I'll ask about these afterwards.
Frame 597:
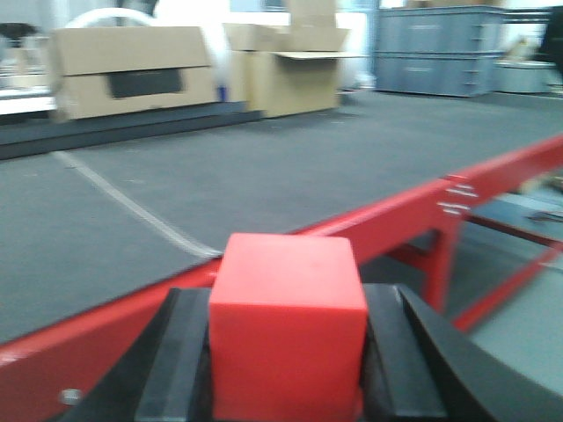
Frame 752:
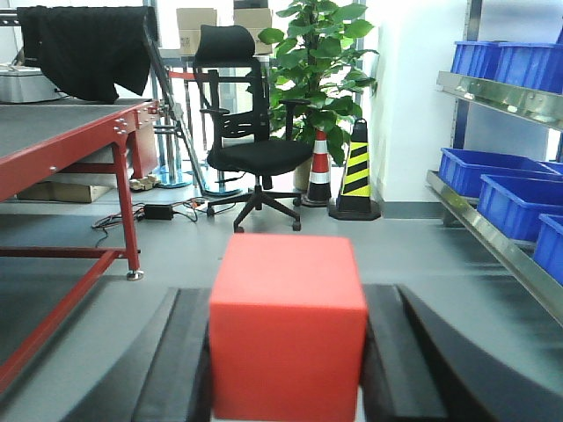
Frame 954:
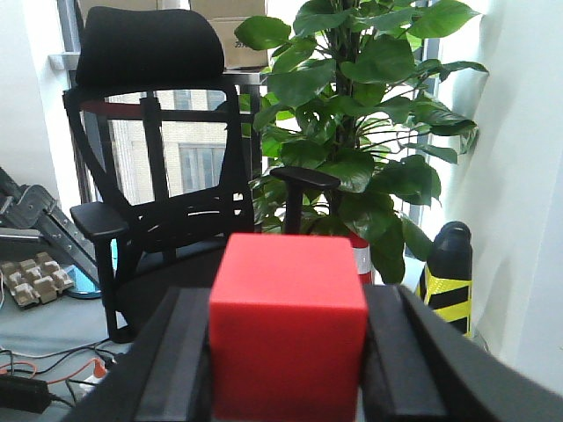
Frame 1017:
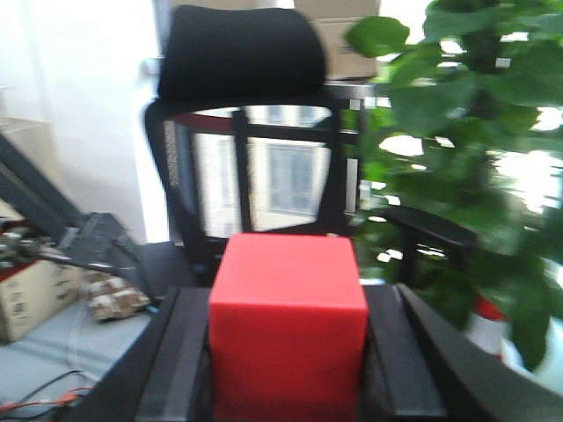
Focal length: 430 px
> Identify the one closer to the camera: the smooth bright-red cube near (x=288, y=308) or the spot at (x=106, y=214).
The smooth bright-red cube near (x=288, y=308)
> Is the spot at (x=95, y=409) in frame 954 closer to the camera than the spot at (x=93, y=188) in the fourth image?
Yes
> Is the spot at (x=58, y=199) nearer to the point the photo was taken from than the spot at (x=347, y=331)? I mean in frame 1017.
No
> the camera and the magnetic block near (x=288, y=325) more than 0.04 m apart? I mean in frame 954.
Yes
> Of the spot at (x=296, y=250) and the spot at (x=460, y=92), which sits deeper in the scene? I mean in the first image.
The spot at (x=460, y=92)
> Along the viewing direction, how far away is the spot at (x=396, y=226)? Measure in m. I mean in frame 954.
1.43 m
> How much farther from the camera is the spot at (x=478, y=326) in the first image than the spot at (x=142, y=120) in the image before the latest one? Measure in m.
0.28 m
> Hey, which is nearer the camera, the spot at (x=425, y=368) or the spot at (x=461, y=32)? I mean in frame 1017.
The spot at (x=425, y=368)
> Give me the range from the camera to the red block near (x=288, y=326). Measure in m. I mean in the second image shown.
0.08 m
